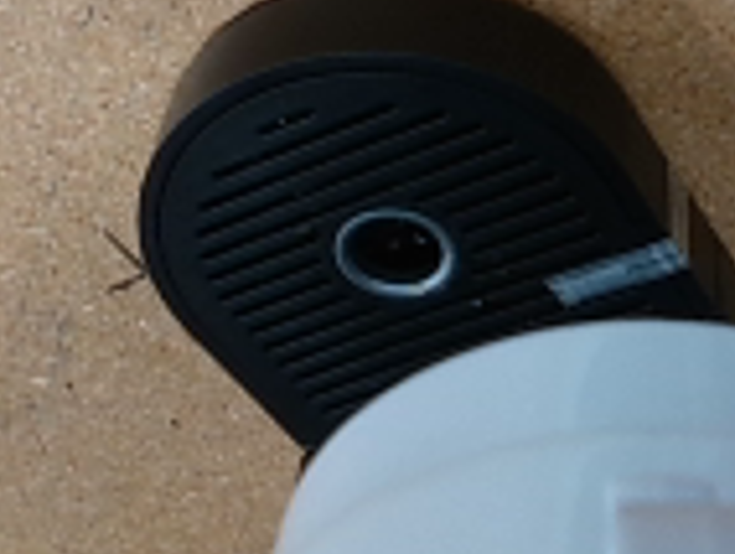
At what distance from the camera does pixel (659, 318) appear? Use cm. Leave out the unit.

37.0

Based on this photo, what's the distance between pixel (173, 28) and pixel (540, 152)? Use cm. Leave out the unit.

9.1

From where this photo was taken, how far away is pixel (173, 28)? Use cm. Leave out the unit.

36.5

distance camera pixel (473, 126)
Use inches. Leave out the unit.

13.2

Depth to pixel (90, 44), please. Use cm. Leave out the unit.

37.1

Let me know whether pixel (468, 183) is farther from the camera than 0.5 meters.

no

